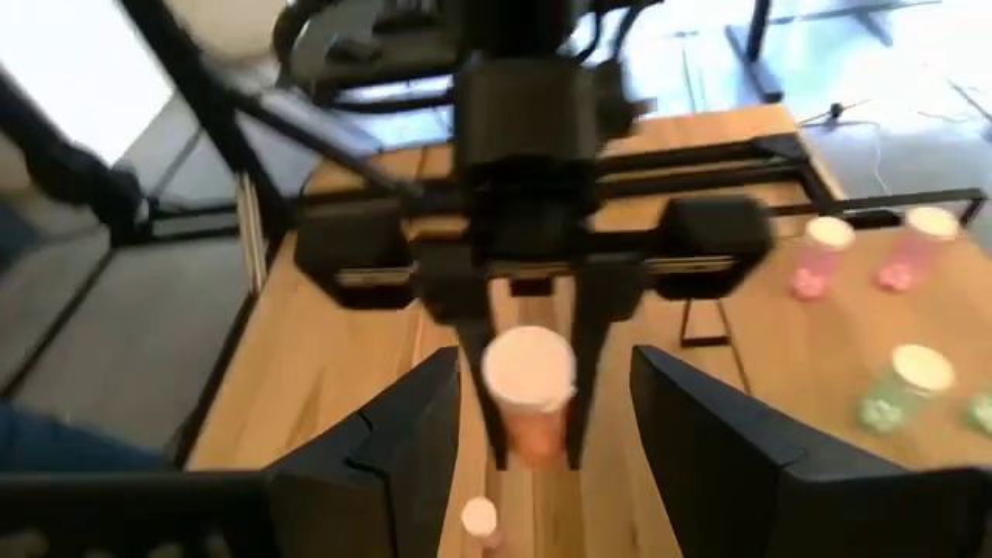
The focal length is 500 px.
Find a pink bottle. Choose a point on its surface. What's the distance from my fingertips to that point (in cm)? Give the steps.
Where the fingertips would meet: pixel (555, 365), depth ~ 10.9 cm
Pink bottle: pixel (828, 239), depth ~ 33.1 cm
Ahead = object depth - fingertip depth = 33.1 - 10.9 = 22.2 cm
Right of the fingertips ~ 20.3 cm
Down from the fingertips ~ -4.5 cm
Distance = sqrt(ahead**2 + right**2 + down**2) = sqrt(22.2**2 + 20.3**2 + (-4.5)**2) = 30.4 cm
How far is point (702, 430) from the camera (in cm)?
7.6
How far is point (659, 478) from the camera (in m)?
0.091
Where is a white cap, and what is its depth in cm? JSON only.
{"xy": [921, 365], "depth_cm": 26.1}
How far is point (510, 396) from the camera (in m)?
0.145
